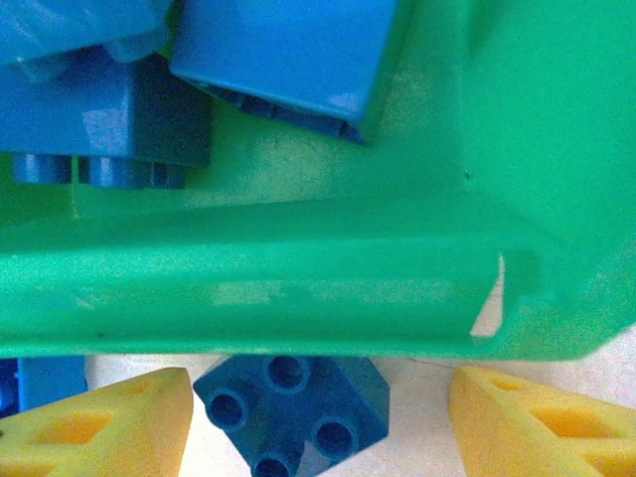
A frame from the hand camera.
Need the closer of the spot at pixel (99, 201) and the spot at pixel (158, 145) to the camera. the spot at pixel (158, 145)
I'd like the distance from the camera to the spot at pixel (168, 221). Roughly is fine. about 79 millimeters
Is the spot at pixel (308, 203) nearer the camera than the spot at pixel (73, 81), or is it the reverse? the spot at pixel (73, 81)
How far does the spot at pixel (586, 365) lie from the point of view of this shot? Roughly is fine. about 86 millimeters
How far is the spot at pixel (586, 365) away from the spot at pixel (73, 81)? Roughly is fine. about 116 millimeters
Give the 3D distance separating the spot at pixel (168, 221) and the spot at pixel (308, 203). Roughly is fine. about 29 millimeters
